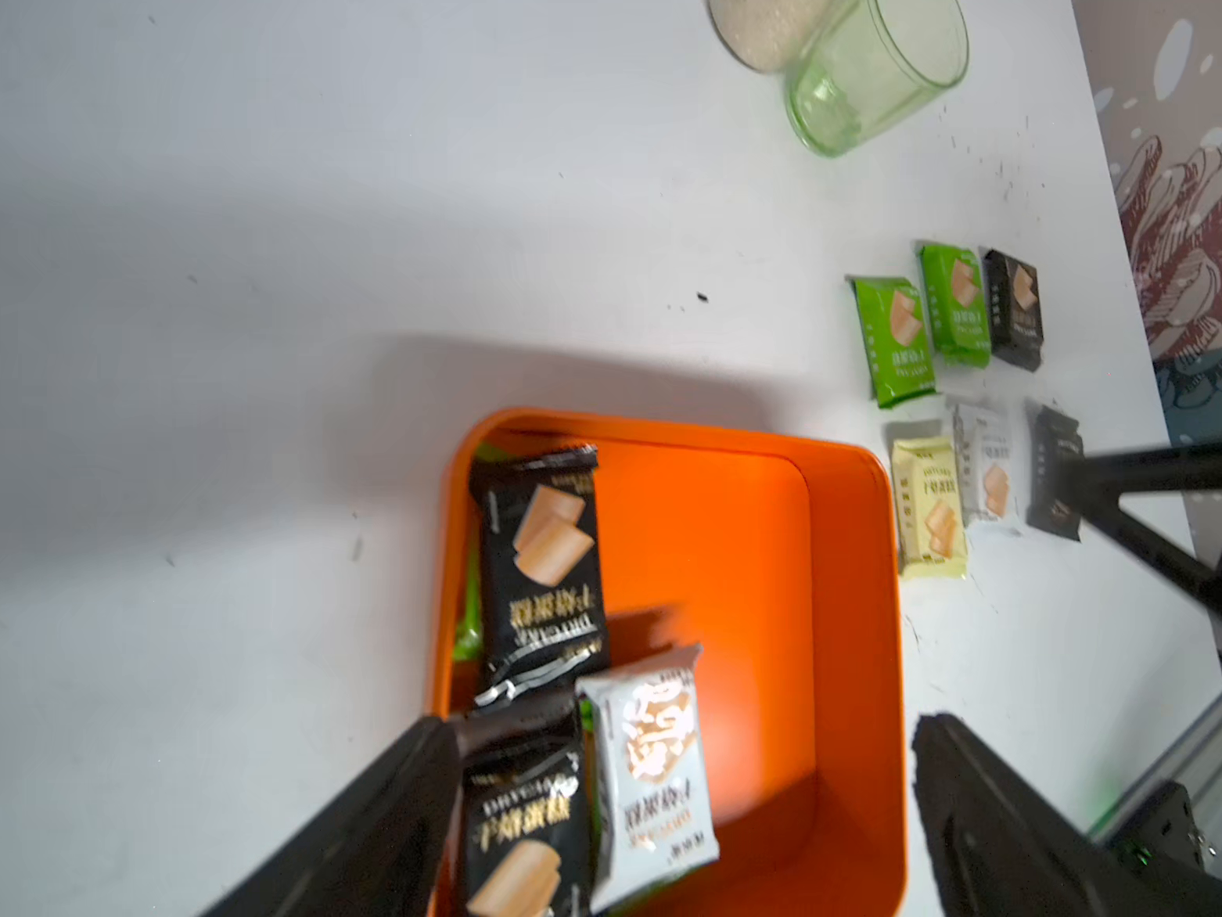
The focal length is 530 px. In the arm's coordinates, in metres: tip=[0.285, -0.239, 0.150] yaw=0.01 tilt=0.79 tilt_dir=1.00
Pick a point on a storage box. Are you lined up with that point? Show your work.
Storage box: pixel (717, 538)
Spot straight below the gripper: (546, 639)
Error right in the picture ≈ 0.089 m
Error up in the picture ≈ 0.032 m
Picture right, in the arm's axes = (cos(yaw), sin(yaw)) = (cos(0.01), sin(0.01)) = (1.000, 0.010)
Picture up, in the arm's axes = (-sin(yaw), cos(yaw)) = (-0.010, 1.000)
Move = error right × picture right + error up × picture up = 0.089 × (1.000, 0.010) + 0.032 × (-0.010, 1.000) = (0.089, 0.033) m
New position = tip + move = (0.285, -0.239) + (0.089, 0.033) = (0.374, -0.206) m
Distance to move = √(0.089² + 0.033²) = 0.095 m
Lined up (within 0.02 m)? 0.095 ≥ 0.02, so no
